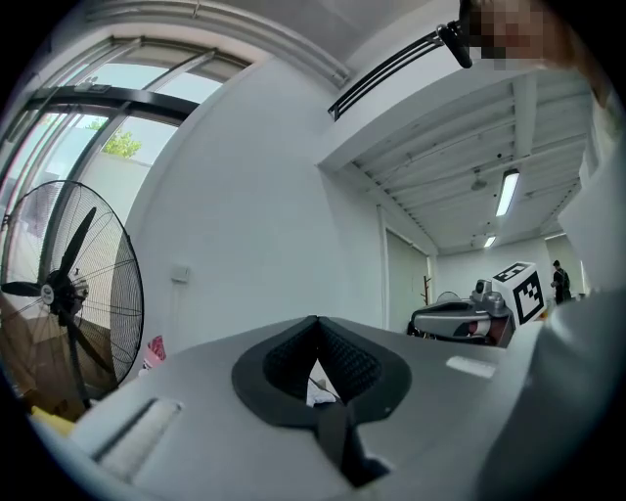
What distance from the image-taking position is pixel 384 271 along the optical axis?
5.584 ft

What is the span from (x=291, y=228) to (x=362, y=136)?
902mm

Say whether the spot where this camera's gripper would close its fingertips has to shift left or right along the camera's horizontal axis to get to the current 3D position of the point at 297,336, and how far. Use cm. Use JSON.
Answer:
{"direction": "left", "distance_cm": 1.9}

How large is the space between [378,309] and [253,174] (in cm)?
176.9

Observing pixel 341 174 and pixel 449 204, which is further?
pixel 449 204

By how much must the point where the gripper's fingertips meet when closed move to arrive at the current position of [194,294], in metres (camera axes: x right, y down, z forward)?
(-0.610, 0.185, 0.479)

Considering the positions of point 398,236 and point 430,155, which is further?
point 398,236

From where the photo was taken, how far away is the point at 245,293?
750mm

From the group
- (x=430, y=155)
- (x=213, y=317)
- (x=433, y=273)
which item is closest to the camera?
(x=213, y=317)

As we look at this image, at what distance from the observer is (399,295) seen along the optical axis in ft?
7.725

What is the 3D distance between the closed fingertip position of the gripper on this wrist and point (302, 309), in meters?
0.925

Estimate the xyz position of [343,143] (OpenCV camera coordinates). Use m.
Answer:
(0.227, -0.837, 1.053)

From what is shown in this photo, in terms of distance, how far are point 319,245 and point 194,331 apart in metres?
0.964

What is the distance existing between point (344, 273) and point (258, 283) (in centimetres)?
73.9

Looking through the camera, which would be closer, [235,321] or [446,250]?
[235,321]

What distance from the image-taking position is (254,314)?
757 mm

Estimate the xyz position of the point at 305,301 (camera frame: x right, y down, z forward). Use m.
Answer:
(-0.071, 0.385, 0.973)

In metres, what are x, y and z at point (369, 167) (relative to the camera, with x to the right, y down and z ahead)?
(0.636, -0.934, 1.590)

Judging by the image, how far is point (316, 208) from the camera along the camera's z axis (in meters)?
1.180

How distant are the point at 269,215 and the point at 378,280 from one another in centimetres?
137.3

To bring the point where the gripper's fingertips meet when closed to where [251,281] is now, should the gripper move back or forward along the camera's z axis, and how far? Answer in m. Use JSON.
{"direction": "forward", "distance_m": 0.675}

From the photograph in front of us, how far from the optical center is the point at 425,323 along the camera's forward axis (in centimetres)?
16.2

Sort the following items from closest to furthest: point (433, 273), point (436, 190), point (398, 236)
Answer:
point (436, 190), point (398, 236), point (433, 273)

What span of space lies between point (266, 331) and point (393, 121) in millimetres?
1319

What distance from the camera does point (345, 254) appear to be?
4.315ft

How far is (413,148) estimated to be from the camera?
1.208 m

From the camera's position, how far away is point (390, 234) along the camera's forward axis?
249.4 centimetres
